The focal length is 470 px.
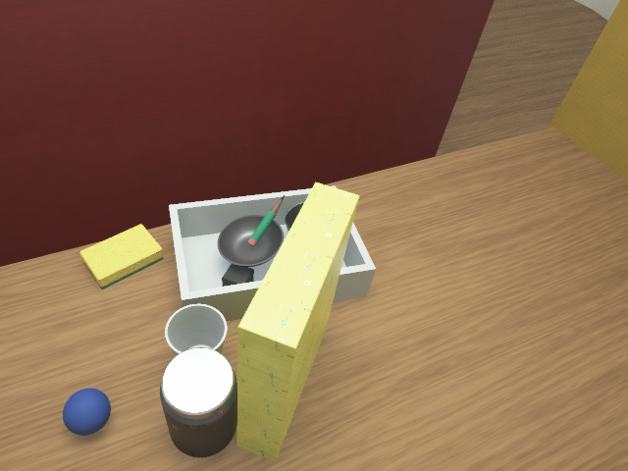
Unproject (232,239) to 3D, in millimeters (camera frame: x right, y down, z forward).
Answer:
(-140, 7, 799)

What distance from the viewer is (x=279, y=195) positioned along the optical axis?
2.755ft

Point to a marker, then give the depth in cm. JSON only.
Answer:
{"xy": [265, 224], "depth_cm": 78.0}

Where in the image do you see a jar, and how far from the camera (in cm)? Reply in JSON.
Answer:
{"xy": [199, 401], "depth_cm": 51.3}

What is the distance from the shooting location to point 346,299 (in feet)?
2.599

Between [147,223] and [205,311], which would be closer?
[205,311]

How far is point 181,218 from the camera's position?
80.4 centimetres

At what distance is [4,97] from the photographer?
899 millimetres

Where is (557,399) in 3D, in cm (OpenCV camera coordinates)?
(35.6, 24.1, 71.9)

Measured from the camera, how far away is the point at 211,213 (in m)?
0.817

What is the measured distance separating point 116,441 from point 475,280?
2.061ft

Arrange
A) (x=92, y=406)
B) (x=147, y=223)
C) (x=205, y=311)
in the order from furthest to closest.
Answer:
(x=147, y=223) > (x=205, y=311) > (x=92, y=406)

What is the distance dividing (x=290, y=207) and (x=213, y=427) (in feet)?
1.423

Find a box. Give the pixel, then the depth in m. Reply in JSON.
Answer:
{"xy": [288, 319], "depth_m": 0.416}

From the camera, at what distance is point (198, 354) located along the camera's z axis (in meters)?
0.551

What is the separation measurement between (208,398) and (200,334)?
178mm

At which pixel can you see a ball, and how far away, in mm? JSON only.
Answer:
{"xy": [86, 411], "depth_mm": 563}

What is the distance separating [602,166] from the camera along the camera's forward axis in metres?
1.154

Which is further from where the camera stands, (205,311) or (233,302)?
(233,302)

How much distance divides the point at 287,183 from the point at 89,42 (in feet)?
2.268

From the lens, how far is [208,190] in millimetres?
1321
